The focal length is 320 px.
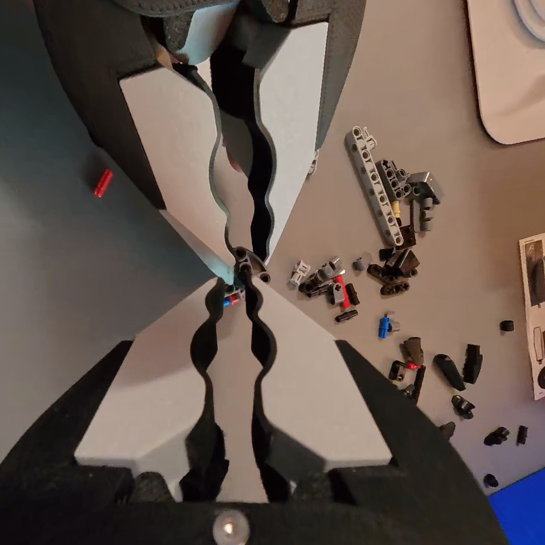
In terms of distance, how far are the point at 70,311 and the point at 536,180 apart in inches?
15.14

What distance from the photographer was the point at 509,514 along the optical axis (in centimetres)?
26.3

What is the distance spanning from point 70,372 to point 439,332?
27.1cm

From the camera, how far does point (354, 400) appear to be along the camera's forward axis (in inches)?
2.99

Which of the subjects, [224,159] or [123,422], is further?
[224,159]

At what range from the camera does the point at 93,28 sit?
7.9cm

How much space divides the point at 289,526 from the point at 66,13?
11.5 cm

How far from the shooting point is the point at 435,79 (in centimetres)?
27.4

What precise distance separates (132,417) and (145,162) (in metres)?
0.08

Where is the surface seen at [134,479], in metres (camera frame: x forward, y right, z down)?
(0.054, -0.027, 0.040)

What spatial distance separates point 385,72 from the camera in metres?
0.26

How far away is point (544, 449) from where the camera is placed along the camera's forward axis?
321mm

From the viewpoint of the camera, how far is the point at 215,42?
120mm

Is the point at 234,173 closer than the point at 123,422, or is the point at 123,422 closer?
the point at 123,422

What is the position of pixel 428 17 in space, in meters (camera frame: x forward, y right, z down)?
(0.272, 0.109, -0.182)

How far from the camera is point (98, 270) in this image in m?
0.17

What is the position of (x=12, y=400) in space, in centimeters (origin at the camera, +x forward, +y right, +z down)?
(14.9, -14.2, 7.0)

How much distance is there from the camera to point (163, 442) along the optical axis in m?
0.06

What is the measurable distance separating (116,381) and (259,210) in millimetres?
99

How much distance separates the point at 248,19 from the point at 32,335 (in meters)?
0.17
